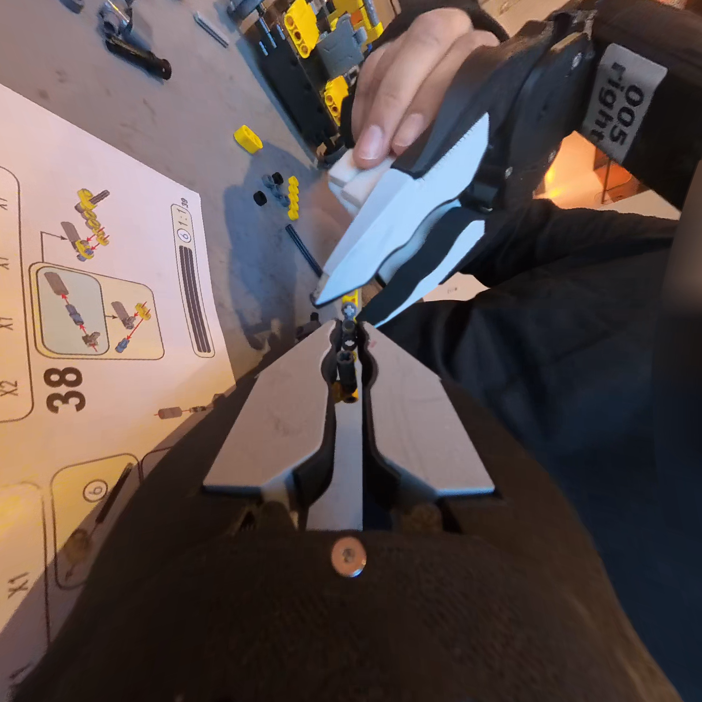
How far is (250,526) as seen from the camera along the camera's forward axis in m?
0.060

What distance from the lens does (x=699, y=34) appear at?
105 mm

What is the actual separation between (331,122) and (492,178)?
16.1 centimetres

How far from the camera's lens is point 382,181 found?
0.393 ft

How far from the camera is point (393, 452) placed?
0.236ft

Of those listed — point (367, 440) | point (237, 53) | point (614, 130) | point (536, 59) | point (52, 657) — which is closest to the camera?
point (52, 657)

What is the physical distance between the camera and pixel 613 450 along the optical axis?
8.71 inches

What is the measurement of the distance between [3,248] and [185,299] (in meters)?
0.050

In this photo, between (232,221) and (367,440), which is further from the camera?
(232,221)

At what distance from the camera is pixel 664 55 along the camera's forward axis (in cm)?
10.8

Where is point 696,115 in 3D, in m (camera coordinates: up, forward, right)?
(0.084, 0.105, 0.123)

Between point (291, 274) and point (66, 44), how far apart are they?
4.84 inches

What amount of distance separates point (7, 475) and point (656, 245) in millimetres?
450

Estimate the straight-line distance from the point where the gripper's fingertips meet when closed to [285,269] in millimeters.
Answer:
67

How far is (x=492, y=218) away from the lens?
0.170 m

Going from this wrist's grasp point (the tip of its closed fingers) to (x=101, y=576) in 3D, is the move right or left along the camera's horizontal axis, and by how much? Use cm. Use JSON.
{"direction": "left", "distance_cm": 4.3}

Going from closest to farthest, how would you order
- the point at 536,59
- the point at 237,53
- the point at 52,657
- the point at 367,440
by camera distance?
the point at 52,657
the point at 367,440
the point at 536,59
the point at 237,53

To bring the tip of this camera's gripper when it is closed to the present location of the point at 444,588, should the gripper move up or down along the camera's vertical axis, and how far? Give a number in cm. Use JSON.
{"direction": "down", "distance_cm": 5.2}

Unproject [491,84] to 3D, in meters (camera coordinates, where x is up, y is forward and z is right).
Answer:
(0.097, 0.107, 0.051)

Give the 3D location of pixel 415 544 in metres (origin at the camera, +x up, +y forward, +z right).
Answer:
(-0.034, 0.051, 0.011)

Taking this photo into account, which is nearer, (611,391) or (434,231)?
(434,231)

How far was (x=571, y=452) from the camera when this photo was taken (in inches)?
9.07

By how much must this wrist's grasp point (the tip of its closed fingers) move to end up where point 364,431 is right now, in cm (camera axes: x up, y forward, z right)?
(-7.9, 8.3, 1.1)

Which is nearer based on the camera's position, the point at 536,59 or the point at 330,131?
the point at 536,59

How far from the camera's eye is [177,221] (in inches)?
5.00

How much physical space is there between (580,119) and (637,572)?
28.1 centimetres

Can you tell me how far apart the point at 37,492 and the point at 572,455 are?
0.297 m
